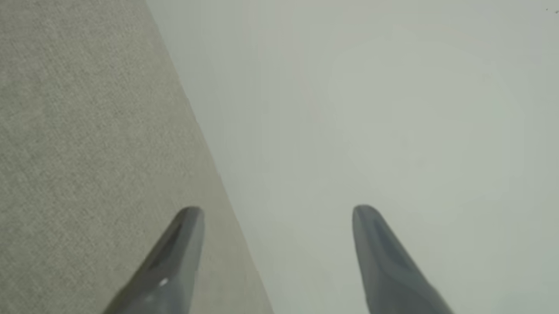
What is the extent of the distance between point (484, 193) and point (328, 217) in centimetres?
29.3

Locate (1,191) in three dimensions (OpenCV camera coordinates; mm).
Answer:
(-123, 15, 166)

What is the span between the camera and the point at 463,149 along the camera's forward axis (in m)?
0.646

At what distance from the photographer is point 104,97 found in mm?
256

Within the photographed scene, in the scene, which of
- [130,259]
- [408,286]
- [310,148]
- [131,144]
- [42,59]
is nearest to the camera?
[408,286]

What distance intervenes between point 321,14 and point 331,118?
16.1cm

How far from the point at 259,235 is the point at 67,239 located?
57.6 centimetres

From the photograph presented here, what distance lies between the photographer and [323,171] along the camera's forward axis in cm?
68.1

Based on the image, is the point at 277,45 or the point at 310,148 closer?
the point at 277,45

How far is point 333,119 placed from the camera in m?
0.635

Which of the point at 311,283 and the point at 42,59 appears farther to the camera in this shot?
the point at 311,283

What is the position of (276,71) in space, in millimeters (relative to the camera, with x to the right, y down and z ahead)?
(-5, -133, 606)

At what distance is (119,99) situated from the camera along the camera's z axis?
273 millimetres

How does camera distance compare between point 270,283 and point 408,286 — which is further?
point 270,283

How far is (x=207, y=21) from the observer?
22.75 inches

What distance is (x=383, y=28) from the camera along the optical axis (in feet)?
1.866

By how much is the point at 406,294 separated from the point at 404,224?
0.692m

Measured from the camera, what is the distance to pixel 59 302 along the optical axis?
0.180 metres

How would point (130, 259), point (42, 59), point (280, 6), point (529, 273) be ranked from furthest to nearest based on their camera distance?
point (529, 273)
point (280, 6)
point (130, 259)
point (42, 59)

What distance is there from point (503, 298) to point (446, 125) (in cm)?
46.1

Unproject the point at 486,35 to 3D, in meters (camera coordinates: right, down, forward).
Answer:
(0.307, -0.181, 0.563)

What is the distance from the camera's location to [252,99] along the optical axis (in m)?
0.628

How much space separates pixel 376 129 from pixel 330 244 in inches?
10.29
